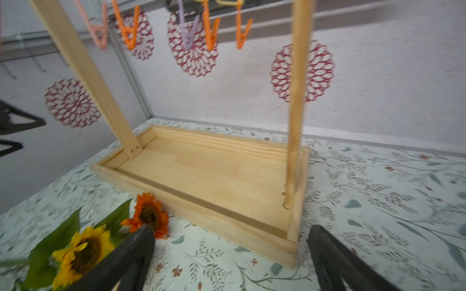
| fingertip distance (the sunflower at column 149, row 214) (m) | 0.284 |
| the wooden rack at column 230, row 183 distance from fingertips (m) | 0.323 |
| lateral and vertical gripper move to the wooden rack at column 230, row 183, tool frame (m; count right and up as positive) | -0.004, -0.184 |
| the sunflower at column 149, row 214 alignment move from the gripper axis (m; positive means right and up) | -0.160, -0.170 |
